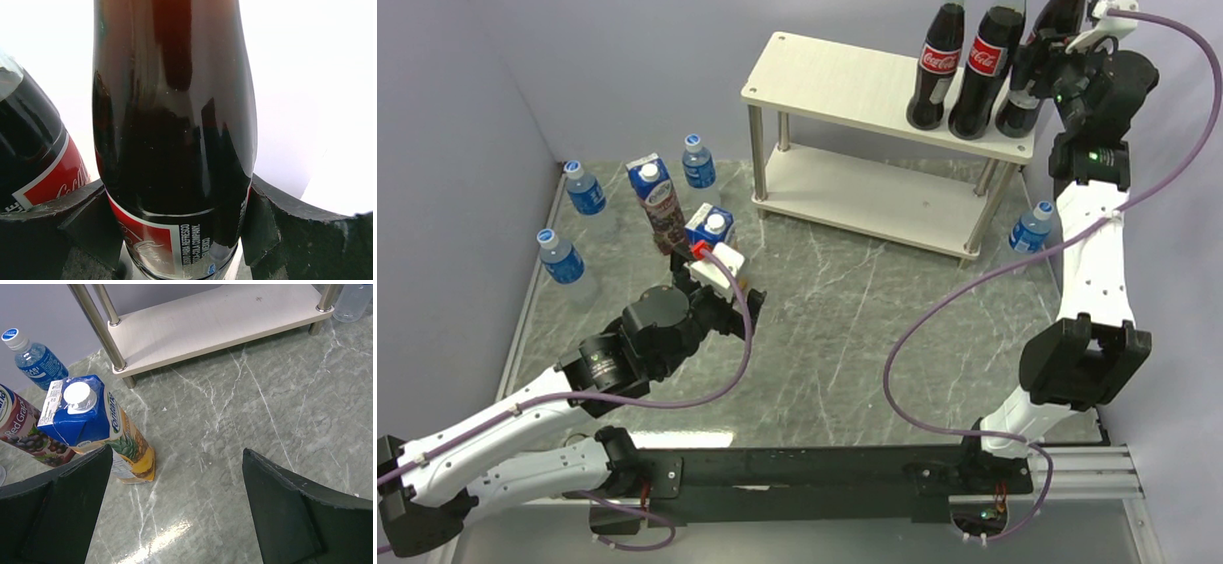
* **dist the point at (45,367) to the pineapple juice carton at (87,418):** 0.243 m
* **dist the point at (253,429) to the point at (51,354):** 0.411 m
* **dist the point at (292,465) to the point at (122,390):** 0.405 m
* **dist the point at (129,300) to the point at (270,401):** 0.436 m
* **viewer distance to the pineapple juice carton at (87,418):** 0.242 m
* **the point at (292,465) depth estimate:** 0.407 m
